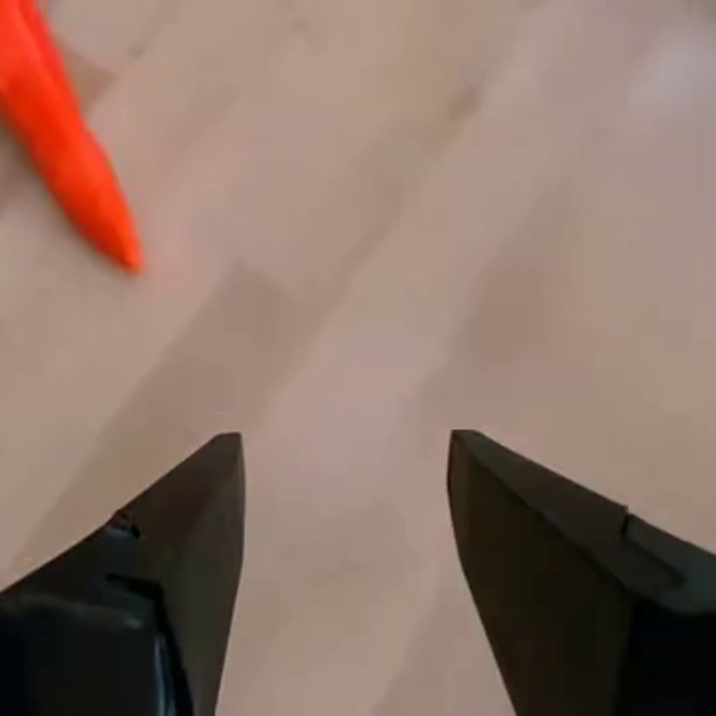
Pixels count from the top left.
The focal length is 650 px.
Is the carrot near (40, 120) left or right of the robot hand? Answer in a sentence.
For alignment with the carrot near (40, 120), the direction of travel is left.

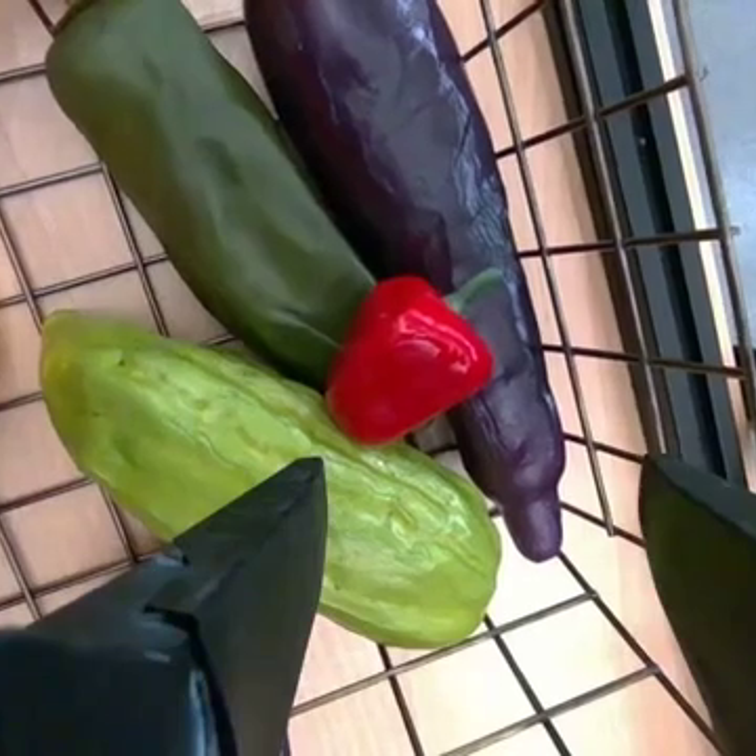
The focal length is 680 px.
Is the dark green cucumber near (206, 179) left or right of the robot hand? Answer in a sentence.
For alignment with the dark green cucumber near (206, 179), the direction of travel is left.

